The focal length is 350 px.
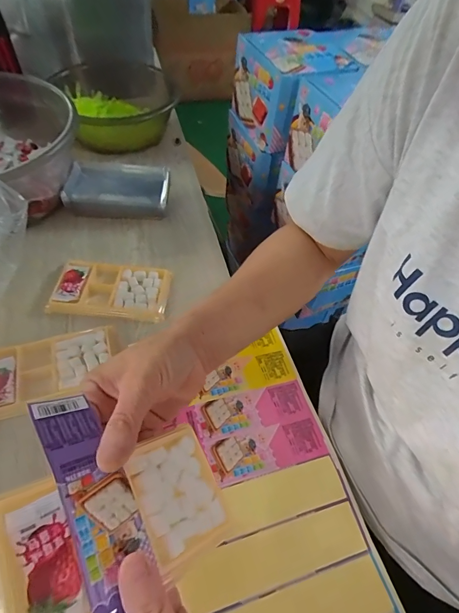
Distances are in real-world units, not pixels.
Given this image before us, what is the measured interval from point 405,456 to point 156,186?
48.8 cm

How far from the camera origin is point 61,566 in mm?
168

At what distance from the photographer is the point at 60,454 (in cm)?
20.0

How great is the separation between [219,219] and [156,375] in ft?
5.021

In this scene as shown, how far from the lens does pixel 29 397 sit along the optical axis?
34.0 centimetres

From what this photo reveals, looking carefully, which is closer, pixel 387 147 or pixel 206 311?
pixel 387 147

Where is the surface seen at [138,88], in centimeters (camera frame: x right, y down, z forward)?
(-20.6, -49.2, 78.9)

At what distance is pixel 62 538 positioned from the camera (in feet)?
0.569

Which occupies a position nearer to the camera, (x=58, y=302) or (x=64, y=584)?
(x=64, y=584)

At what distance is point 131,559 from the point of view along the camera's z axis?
0.577 feet

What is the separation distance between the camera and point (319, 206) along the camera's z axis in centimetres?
33.0

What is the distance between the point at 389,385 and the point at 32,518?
0.238m

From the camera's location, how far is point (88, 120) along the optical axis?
0.527 meters

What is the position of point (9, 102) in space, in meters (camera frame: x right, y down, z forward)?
(-0.342, -0.317, 0.546)

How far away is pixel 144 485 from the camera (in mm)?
217

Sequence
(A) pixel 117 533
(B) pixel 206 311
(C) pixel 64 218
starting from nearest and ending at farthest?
1. (A) pixel 117 533
2. (B) pixel 206 311
3. (C) pixel 64 218

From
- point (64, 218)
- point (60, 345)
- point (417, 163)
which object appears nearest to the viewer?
point (417, 163)

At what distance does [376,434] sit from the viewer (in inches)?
12.04

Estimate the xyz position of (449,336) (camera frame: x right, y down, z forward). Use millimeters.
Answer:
(140, 19, 223)

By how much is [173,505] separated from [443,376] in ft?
0.631

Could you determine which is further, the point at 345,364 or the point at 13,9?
the point at 13,9

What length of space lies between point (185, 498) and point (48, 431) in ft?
0.310

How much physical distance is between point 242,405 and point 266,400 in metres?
0.026
